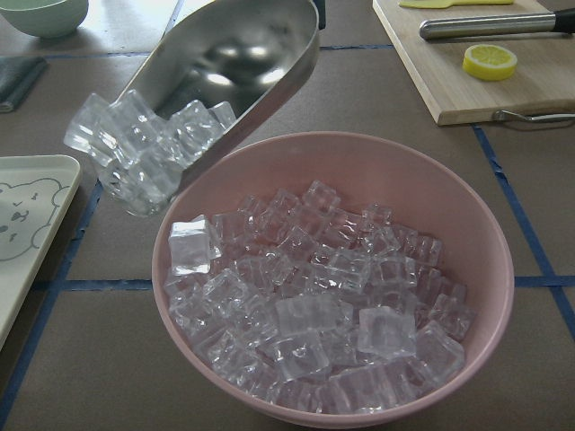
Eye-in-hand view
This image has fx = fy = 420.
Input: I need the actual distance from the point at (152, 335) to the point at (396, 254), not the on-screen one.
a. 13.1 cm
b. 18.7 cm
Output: b
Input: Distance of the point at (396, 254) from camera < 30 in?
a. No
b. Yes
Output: b
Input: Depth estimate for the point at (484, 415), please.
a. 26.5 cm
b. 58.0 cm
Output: a
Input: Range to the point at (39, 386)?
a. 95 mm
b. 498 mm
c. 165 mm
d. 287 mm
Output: d
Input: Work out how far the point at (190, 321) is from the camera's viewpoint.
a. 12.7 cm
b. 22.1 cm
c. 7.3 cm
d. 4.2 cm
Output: b
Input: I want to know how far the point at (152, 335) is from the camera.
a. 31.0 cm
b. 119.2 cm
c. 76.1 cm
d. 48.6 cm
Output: a
